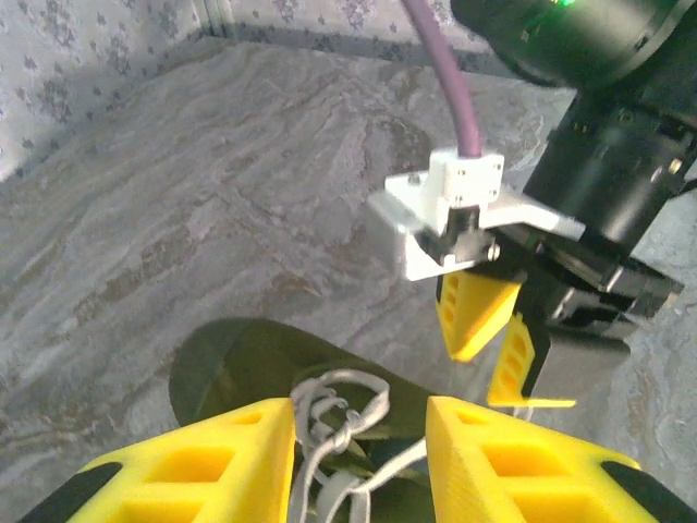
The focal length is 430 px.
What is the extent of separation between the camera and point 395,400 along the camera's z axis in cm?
23.9

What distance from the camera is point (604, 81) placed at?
157 millimetres

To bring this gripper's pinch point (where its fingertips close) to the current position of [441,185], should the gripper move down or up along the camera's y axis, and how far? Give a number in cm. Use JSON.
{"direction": "up", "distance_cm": 6.1}

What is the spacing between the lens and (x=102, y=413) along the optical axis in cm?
29.9

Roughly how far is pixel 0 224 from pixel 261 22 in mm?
496

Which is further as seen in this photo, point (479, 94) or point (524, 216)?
point (479, 94)

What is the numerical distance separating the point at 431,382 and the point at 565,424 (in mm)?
91

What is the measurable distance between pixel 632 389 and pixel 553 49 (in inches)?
9.93

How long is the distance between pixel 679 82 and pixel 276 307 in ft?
0.94

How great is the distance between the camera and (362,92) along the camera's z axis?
1.796ft

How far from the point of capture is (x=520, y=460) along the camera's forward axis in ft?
0.23

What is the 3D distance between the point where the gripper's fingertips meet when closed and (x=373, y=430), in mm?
136

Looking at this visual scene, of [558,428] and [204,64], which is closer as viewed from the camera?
[558,428]

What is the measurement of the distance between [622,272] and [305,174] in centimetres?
34.4

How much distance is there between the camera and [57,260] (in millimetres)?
390

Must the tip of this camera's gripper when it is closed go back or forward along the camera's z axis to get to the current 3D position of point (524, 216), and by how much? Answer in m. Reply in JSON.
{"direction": "forward", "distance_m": 0.069}

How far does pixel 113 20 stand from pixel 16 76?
156 mm

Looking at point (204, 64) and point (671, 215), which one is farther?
point (204, 64)

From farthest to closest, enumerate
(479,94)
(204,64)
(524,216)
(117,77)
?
(204,64) → (117,77) → (479,94) → (524,216)

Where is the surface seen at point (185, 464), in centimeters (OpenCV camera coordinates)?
(-2.8, 3.4, 7.2)

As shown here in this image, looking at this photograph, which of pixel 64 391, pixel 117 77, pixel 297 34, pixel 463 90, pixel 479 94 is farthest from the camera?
pixel 297 34

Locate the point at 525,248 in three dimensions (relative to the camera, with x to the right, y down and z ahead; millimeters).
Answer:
(76, -6, 189)

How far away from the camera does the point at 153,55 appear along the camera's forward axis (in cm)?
62.2

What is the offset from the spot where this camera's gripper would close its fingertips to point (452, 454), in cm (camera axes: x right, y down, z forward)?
(1.5, -0.3, -2.2)

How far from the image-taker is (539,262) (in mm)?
183

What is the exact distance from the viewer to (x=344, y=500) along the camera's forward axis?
221mm

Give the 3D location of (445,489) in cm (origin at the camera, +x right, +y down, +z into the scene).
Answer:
(1.7, 4.1, 7.6)
